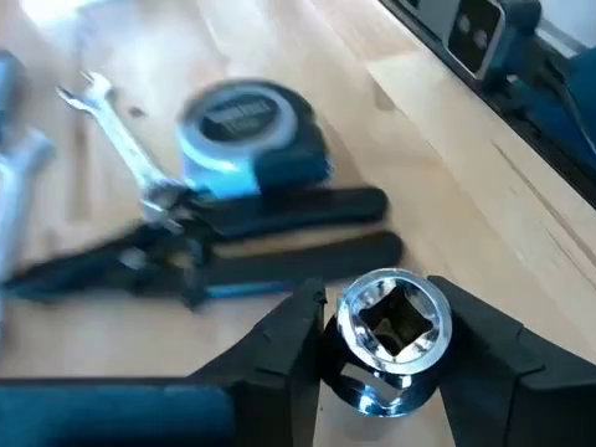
> Let me know the depth of the tape measure. (Unit: mm)
about 183 mm
> How wide is the tape measure from the gripper's point of view? (Unit: mm)
about 64 mm
